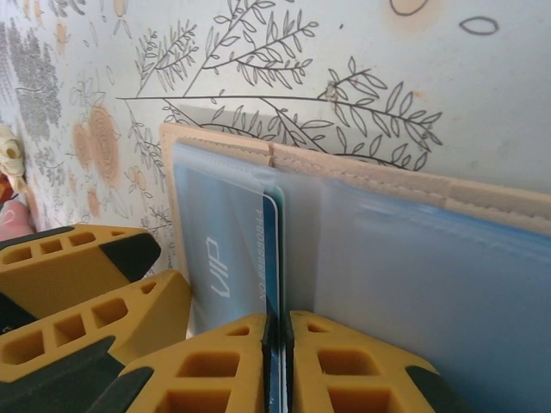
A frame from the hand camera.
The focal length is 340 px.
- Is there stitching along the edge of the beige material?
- Yes, there is.
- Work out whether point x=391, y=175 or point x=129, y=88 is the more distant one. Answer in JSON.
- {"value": "point x=129, y=88"}
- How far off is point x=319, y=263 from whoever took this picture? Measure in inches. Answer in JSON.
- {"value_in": 3.4}
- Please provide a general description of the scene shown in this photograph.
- Yellow and black gripper fingers are positioned at an open holder with clear plastic sleeves and a beige stitched edge. Blue cards are visible at the holder, between or beside the fingers. The holder rests on a pale surface decorated with dark line drawings of leafy branches and brownish round shapes.
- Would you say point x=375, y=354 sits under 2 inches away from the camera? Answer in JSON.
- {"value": false}
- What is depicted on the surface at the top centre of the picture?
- Leafy branches
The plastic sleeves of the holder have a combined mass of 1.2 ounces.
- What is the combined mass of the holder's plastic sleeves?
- The combined mass of the plastic sleeves is 1.2 ounces.
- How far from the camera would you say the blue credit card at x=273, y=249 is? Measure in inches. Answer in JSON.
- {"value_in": 3.7}
